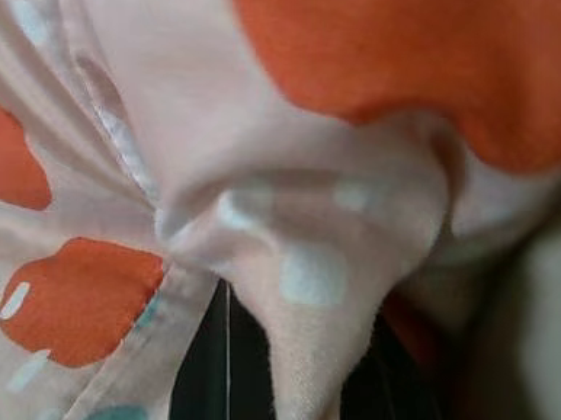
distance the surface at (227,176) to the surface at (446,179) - 0.027 metres
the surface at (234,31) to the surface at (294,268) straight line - 0.027 metres
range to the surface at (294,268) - 0.067 metres
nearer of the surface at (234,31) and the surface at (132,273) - the surface at (234,31)
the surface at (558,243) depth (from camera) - 0.082 metres
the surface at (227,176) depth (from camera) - 0.067 metres
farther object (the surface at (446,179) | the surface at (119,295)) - the surface at (119,295)
